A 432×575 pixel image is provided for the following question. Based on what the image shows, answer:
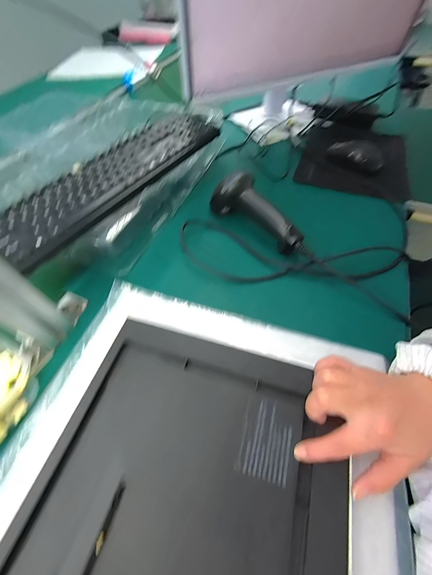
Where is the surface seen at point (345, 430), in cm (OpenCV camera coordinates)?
(10.3, 11.4, 19.5)

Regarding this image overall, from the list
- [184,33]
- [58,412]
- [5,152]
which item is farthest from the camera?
[5,152]

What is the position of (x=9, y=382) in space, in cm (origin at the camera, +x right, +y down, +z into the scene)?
(-21.9, 10.1, 26.0)

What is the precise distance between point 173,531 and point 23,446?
0.156 meters

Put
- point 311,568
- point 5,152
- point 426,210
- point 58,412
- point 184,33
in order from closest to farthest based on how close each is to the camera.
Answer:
point 311,568 < point 58,412 < point 184,33 < point 426,210 < point 5,152

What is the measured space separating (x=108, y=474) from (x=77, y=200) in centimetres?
32.2

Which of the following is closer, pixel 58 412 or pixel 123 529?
pixel 123 529

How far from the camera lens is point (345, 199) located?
0.461 m

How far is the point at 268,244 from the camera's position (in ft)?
1.245

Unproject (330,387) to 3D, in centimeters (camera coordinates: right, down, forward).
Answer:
(9.5, 8.3, 20.3)

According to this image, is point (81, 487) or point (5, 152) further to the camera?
point (5, 152)

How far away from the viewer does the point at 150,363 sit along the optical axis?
0.258 meters

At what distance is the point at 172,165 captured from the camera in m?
0.396

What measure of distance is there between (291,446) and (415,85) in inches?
108.81

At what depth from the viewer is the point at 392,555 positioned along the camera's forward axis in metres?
0.185

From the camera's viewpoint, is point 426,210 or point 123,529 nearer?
point 123,529

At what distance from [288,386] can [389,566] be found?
0.139 m

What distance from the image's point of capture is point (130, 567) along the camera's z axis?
0.179 meters

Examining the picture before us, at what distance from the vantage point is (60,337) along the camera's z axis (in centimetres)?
29.5

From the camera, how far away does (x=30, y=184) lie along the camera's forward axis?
0.425 m

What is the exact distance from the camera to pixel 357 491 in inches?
7.39

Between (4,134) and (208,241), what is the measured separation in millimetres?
563

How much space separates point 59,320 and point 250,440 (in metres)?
0.248
